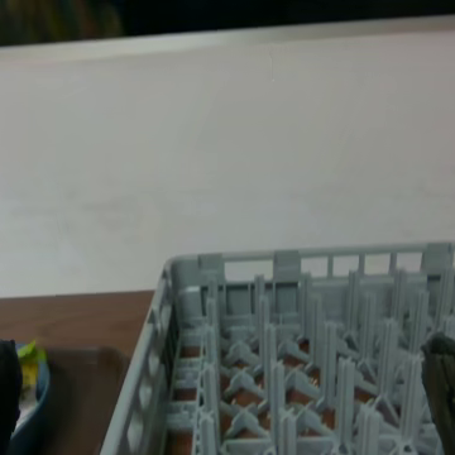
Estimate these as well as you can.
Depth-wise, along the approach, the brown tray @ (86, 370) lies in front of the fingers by 28.1 cm.
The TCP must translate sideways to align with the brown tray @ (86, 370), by 14.6 cm to the left.
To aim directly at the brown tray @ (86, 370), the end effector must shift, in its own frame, down.
